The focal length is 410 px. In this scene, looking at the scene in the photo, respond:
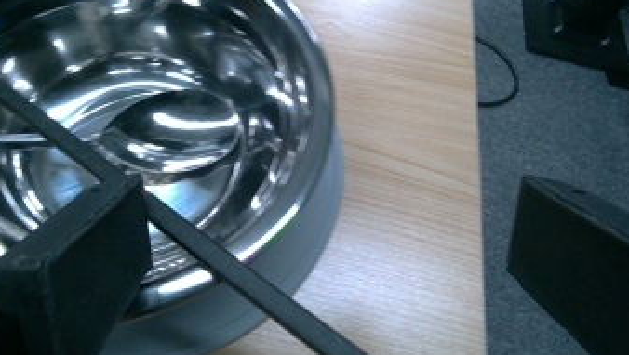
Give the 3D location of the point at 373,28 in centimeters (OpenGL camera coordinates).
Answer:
(3.1, 7.9, -21.5)

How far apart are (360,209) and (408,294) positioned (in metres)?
0.04

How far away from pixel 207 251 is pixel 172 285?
0.01 meters

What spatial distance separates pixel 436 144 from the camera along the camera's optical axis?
0.618ft

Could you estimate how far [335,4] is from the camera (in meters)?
0.22

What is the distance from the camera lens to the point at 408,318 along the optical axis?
0.15 meters

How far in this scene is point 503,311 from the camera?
84.4 cm

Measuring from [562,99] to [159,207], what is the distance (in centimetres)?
127.8

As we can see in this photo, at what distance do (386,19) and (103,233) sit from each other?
7.70 inches

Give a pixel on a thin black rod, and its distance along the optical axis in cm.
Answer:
(205, 253), 9.3 cm

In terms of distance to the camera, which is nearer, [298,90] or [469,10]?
[298,90]

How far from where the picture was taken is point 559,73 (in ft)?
3.84

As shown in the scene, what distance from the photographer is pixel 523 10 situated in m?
1.25

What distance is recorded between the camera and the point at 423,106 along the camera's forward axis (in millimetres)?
197

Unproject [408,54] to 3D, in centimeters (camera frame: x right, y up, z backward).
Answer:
(4.8, 6.4, -21.1)

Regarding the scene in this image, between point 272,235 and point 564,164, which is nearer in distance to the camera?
point 272,235

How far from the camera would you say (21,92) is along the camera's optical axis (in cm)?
14.4
